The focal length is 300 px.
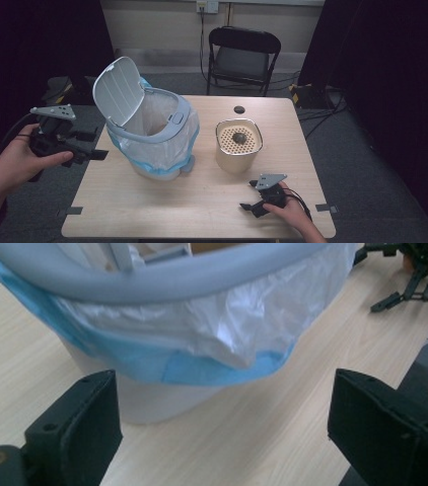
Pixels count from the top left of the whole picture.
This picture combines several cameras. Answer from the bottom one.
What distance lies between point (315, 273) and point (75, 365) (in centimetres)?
29.1

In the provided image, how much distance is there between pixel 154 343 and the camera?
0.459 feet

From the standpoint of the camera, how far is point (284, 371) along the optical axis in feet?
1.309

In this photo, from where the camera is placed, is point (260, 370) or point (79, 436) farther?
point (260, 370)

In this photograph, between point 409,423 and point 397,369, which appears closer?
point 409,423

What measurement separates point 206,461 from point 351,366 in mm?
240

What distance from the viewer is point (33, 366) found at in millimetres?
342

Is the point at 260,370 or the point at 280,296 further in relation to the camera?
the point at 260,370

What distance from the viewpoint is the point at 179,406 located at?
1.064ft

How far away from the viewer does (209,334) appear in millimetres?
140

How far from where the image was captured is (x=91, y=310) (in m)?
0.115

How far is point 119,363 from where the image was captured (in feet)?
0.480

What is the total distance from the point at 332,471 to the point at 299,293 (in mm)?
255

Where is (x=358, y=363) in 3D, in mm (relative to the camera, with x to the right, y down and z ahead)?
(199, -1, 425)

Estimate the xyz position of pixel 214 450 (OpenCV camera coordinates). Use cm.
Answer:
(-0.1, 9.8, 33.9)

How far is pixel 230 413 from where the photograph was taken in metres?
0.361

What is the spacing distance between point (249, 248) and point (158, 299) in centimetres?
4.6
